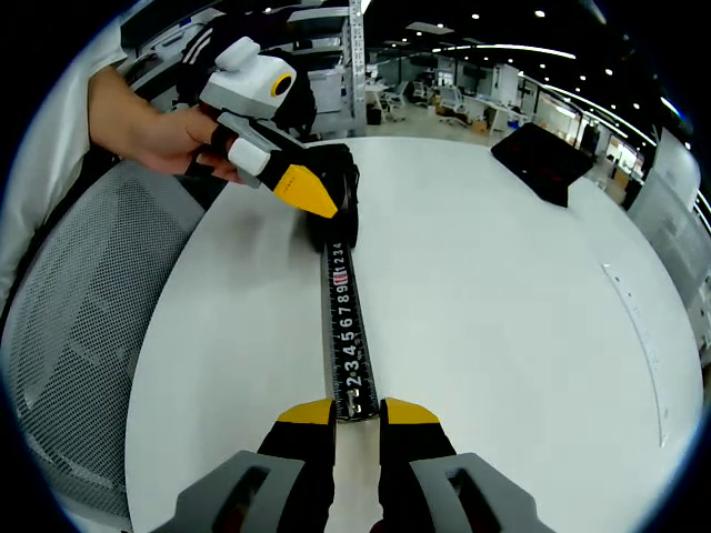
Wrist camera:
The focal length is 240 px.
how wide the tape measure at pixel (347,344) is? Close to 2.3 centimetres.
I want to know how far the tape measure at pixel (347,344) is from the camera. Somewhere near 13.4 centimetres.
